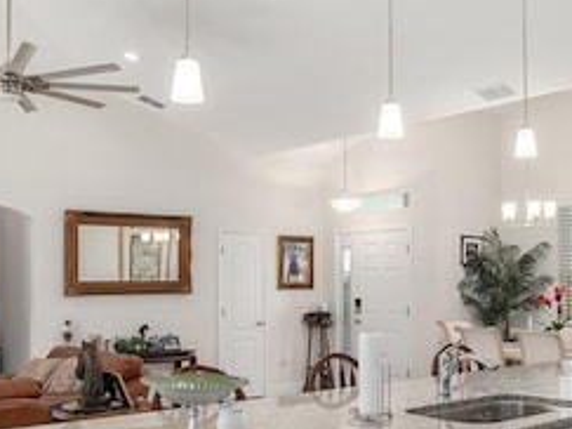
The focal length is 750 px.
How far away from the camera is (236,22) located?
5934 millimetres

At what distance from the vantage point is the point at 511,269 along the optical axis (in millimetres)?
8791

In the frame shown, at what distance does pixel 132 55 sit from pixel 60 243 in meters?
2.20

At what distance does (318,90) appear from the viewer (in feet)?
22.5

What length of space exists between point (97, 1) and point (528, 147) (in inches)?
144

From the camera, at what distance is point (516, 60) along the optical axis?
5.60m

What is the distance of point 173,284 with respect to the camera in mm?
8429

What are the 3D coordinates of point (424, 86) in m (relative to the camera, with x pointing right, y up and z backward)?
(1.16, 1.05, -6.32)

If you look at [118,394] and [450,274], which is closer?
[118,394]

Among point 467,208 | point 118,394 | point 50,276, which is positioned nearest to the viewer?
point 118,394

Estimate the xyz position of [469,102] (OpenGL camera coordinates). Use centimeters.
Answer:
(160, 95, -655)

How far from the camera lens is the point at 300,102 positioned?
720 centimetres

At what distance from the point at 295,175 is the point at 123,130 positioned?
230 centimetres

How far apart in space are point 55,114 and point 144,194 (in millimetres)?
1235

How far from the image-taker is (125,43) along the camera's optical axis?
6622 mm

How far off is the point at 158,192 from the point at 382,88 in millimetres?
3129

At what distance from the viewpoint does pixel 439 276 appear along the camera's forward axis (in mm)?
8837

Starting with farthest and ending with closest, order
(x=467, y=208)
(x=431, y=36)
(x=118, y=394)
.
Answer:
(x=467, y=208)
(x=431, y=36)
(x=118, y=394)

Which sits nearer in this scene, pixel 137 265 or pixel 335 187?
pixel 137 265

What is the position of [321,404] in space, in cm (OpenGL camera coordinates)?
(14, -75, -289)

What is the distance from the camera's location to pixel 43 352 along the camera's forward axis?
757 cm

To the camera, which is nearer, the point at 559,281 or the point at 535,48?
the point at 535,48

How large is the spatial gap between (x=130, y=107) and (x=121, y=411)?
4683 mm
